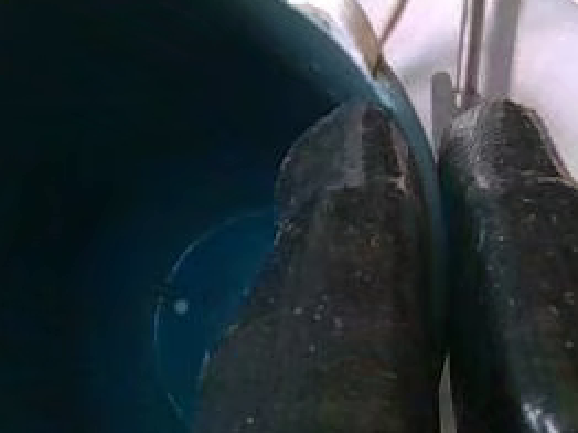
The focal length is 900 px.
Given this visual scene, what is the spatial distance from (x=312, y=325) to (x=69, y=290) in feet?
0.364

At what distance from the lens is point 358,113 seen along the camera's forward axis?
0.299 ft

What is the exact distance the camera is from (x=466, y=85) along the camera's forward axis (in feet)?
2.183

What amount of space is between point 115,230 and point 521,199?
11.1cm

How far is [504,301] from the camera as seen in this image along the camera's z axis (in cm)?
6.5

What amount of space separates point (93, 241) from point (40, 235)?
1.2 cm

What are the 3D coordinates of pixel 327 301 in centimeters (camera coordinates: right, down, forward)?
(0.3, 0.6, 6.3)

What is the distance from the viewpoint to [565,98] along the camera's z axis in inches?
26.07

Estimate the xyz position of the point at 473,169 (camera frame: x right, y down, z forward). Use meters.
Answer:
(0.017, -0.004, 0.082)

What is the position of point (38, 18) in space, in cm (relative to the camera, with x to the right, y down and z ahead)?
(-3.3, -2.6, 11.9)

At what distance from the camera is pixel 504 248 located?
68mm

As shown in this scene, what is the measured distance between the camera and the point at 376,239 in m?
0.068

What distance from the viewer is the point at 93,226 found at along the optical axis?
166 mm

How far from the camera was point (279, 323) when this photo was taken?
63mm

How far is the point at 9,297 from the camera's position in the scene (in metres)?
0.152
